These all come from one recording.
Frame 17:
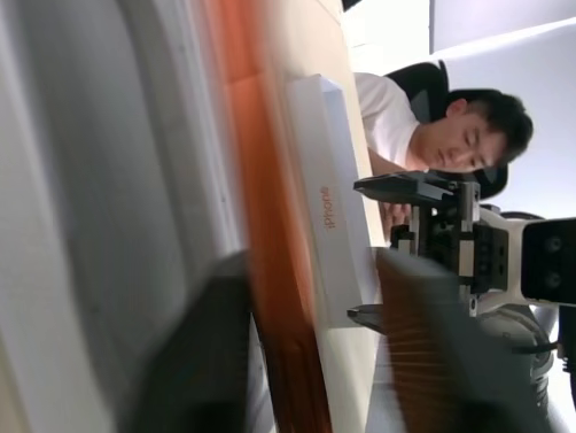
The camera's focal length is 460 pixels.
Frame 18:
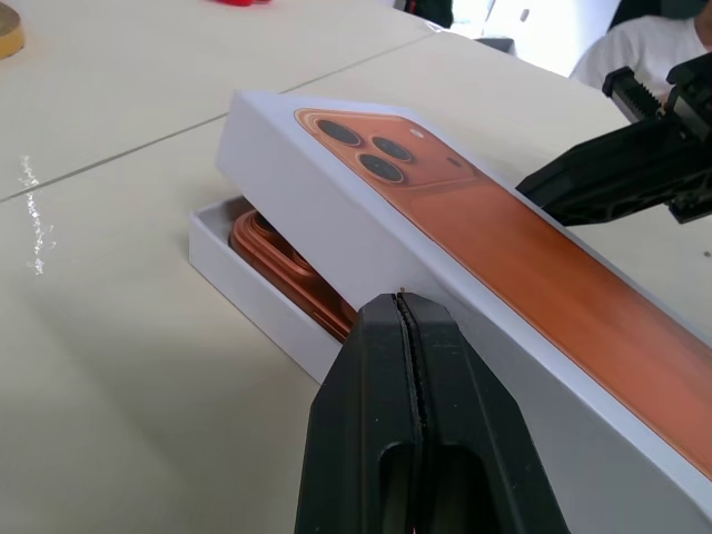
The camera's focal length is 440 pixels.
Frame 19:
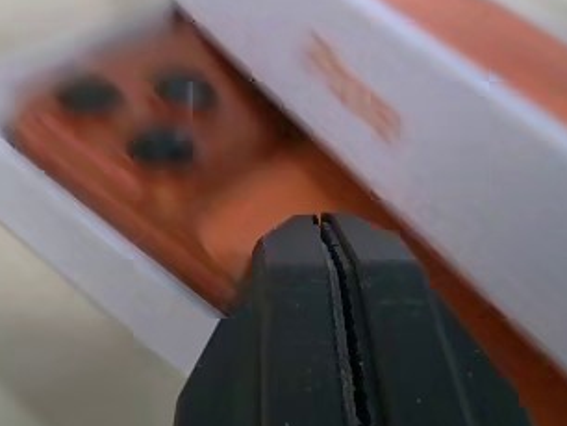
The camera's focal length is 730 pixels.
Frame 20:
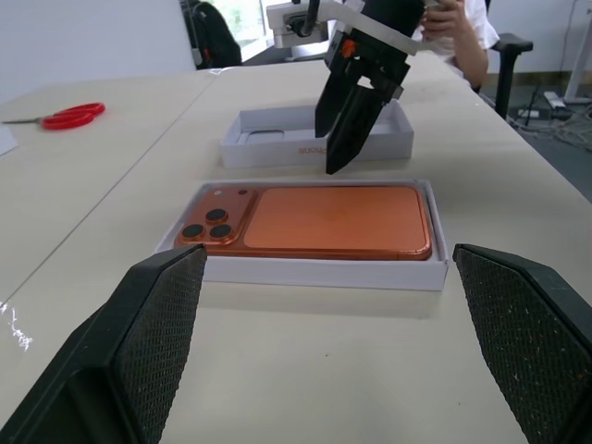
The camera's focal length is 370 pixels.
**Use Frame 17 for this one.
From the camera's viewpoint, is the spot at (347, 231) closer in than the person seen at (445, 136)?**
yep

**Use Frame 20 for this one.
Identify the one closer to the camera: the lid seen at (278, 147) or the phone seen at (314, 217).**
the phone

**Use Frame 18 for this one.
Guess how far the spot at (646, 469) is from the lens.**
~8.1 centimetres

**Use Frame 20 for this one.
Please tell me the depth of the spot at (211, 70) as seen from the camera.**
~72.7 centimetres

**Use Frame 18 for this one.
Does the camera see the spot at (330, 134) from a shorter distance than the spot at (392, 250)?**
nope

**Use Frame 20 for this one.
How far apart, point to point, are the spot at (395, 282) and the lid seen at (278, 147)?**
~18.3 centimetres

